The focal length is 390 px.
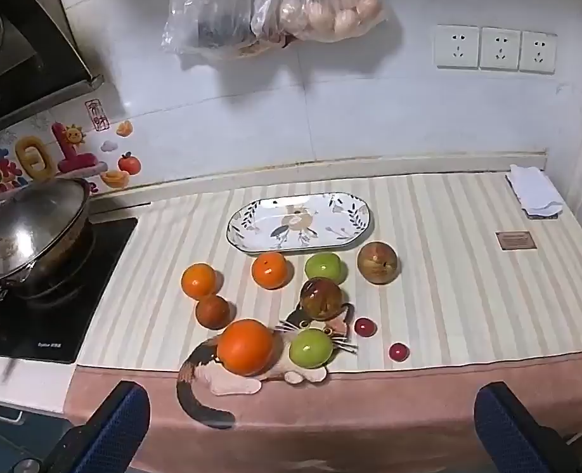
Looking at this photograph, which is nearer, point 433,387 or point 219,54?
point 433,387

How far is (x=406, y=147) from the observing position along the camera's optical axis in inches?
32.29

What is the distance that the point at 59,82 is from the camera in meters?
0.654

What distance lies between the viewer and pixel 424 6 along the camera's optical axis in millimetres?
602

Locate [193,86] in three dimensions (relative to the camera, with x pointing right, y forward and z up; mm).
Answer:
(-203, 754, 312)

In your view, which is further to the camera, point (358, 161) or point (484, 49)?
point (358, 161)

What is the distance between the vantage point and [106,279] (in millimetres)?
763

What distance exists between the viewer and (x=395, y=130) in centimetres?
79.6

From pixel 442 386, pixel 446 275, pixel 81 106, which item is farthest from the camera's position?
pixel 81 106

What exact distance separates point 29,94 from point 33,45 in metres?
0.135

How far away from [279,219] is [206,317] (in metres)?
0.273

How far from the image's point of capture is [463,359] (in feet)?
1.659

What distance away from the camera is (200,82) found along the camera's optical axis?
2.452 feet

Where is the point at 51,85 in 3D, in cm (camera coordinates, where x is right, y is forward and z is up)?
(-48.9, 65.5, 31.9)

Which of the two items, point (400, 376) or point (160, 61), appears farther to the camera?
point (160, 61)

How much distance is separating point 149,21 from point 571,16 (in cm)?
83.1

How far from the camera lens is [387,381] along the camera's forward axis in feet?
1.659

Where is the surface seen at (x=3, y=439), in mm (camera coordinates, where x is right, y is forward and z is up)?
(-929, 870, -606)

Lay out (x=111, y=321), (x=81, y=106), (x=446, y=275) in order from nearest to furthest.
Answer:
(x=446, y=275)
(x=111, y=321)
(x=81, y=106)

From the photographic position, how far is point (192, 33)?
1.817 ft

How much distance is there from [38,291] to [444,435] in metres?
0.788

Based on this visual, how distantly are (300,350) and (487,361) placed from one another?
27.5cm

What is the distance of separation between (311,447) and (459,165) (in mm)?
666
